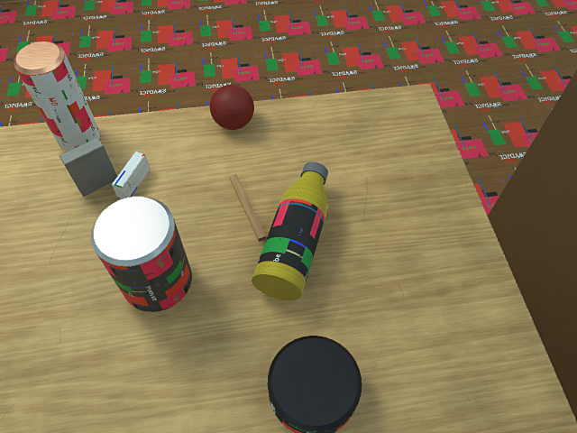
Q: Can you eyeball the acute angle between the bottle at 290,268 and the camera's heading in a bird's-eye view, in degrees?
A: 16 deg
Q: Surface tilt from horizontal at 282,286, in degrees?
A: 90 deg
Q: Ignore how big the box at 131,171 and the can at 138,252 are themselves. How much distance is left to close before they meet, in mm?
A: 78 mm
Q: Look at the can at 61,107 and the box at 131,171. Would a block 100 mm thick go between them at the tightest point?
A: nope
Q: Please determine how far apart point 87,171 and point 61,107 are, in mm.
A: 77 mm
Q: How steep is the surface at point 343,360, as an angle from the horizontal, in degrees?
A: 1 deg
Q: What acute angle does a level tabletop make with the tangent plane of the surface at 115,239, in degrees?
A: 0 deg
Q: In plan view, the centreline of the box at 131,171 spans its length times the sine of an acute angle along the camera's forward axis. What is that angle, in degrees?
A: 69 deg
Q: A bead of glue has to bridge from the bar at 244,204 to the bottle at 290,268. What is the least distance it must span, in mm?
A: 12 mm
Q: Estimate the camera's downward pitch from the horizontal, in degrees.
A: 57 deg
